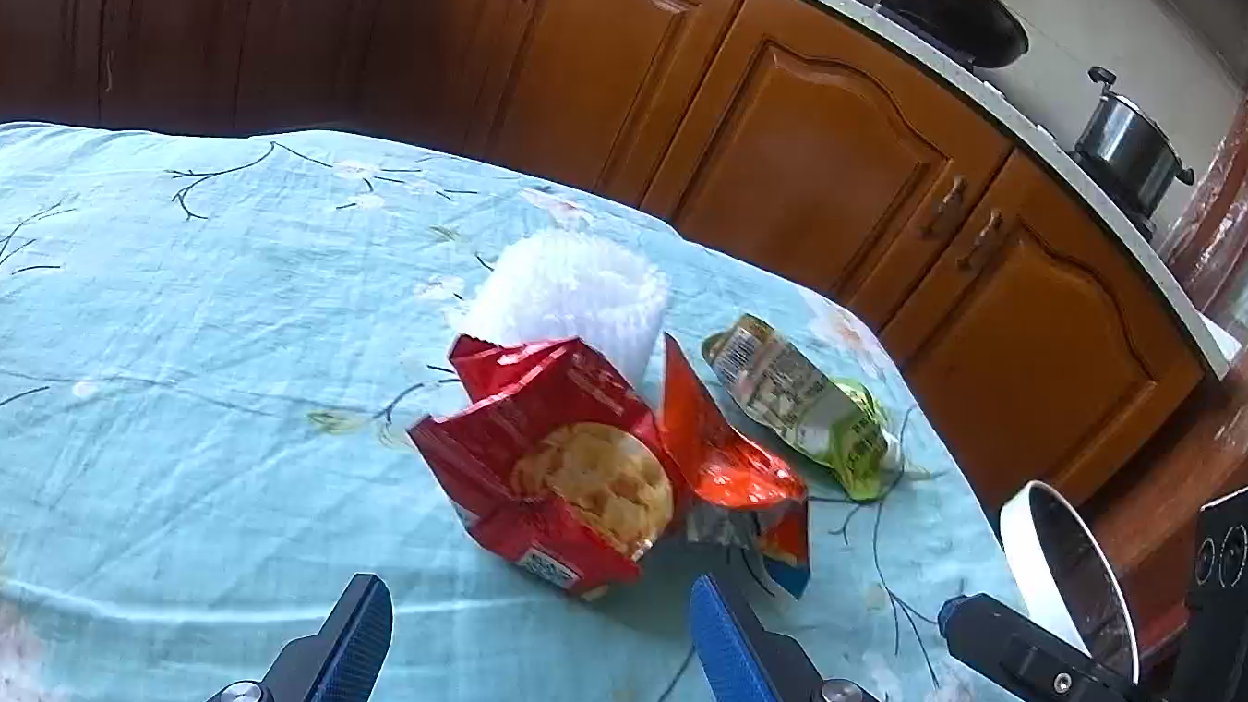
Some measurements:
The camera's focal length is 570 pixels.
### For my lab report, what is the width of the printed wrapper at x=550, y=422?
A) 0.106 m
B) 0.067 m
B

